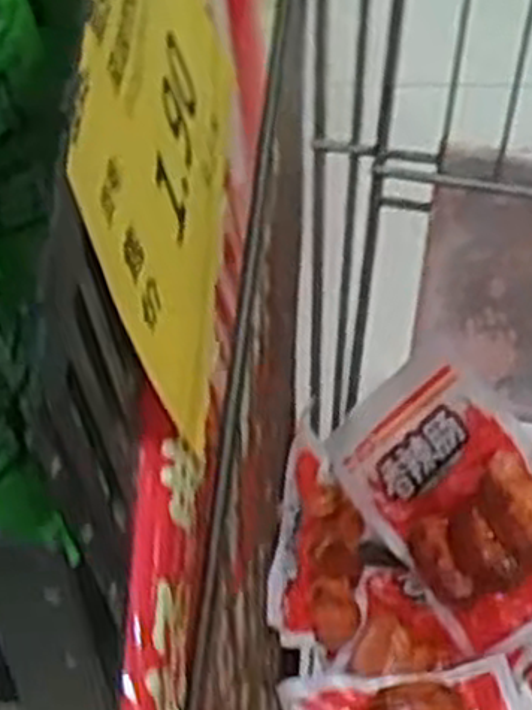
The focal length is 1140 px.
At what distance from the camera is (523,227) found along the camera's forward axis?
58.6 cm

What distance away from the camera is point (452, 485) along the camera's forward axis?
0.635m

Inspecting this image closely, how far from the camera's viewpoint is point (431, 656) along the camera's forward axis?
2.051 ft

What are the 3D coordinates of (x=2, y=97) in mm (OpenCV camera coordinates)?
(-72, -71, 326)

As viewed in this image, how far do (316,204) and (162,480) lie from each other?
265 millimetres

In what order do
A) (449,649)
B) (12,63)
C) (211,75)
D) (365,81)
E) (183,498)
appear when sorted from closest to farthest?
(12,63)
(183,498)
(211,75)
(365,81)
(449,649)

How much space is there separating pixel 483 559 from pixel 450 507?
3.5cm

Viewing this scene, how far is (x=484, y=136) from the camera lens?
0.562 meters

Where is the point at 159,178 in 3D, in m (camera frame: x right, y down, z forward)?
(-0.033, -0.056, 0.368)

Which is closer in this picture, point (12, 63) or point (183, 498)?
point (12, 63)

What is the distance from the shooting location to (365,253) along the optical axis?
2.017 feet

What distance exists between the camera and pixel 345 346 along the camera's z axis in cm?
64.7

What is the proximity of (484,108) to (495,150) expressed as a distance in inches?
0.89

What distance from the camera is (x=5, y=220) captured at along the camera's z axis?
0.353m

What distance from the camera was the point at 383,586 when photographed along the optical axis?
0.674 metres

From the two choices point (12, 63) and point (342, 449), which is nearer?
point (12, 63)

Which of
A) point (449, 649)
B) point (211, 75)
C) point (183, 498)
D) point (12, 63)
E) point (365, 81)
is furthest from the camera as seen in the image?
point (449, 649)

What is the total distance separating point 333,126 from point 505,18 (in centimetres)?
10.7

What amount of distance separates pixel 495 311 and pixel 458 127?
4.21 inches

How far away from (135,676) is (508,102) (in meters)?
0.344

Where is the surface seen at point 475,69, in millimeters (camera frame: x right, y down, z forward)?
(102, -138, 546)

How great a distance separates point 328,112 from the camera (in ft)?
1.930
